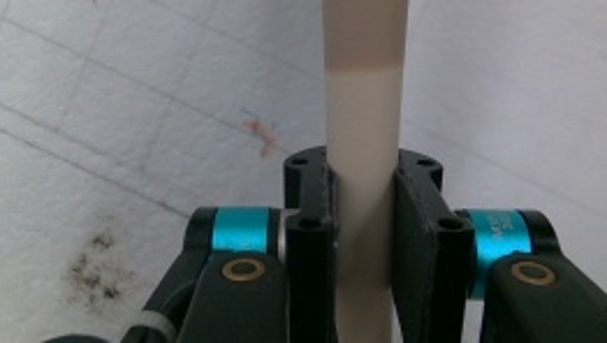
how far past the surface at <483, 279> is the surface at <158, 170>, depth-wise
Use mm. I'd say 51 mm.
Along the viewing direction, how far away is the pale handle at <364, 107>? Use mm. Approximately 87 mm.
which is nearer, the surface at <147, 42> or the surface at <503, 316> The surface at <503, 316> sits closer.
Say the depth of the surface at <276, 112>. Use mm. Close to 125 mm.
